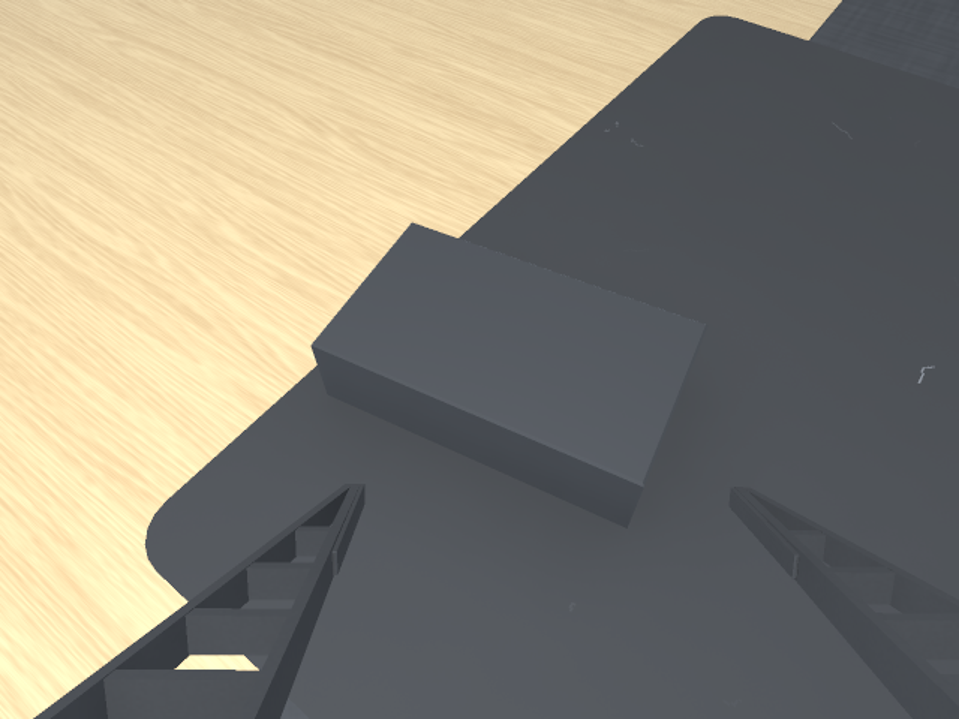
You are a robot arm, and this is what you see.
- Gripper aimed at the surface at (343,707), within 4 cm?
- no
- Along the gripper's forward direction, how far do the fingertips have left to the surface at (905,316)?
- approx. 10.8 cm
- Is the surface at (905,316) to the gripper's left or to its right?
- right
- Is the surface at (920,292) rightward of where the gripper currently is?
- yes
